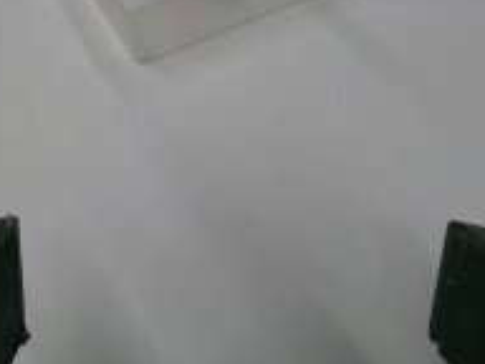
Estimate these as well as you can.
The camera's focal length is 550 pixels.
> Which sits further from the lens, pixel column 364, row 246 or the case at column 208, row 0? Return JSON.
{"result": "case at column 208, row 0"}
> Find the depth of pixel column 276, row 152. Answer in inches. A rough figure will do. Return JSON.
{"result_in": 6}
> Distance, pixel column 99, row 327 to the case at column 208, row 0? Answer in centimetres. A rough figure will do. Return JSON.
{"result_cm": 10}
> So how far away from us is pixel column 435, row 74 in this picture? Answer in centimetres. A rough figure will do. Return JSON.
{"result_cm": 17}
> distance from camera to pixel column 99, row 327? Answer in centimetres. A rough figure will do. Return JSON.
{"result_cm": 12}
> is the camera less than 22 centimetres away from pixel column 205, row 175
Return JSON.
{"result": true}
